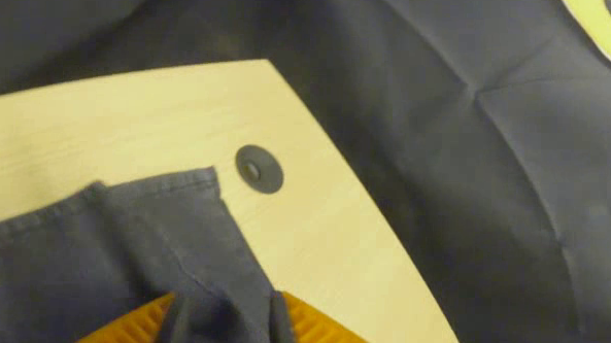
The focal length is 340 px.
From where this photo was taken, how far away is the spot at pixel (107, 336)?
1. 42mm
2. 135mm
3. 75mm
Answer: 3
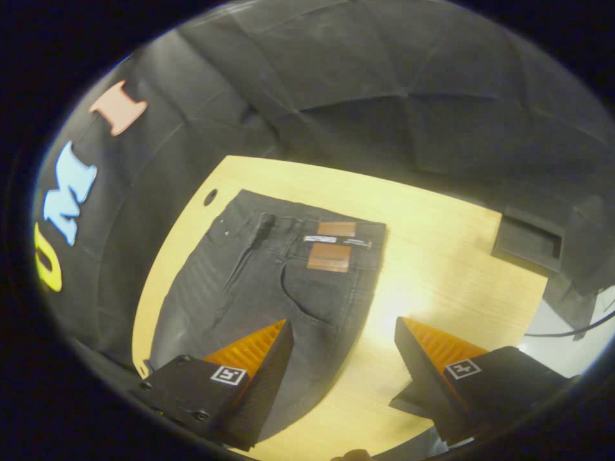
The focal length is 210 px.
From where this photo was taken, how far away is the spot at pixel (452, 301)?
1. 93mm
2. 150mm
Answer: 2
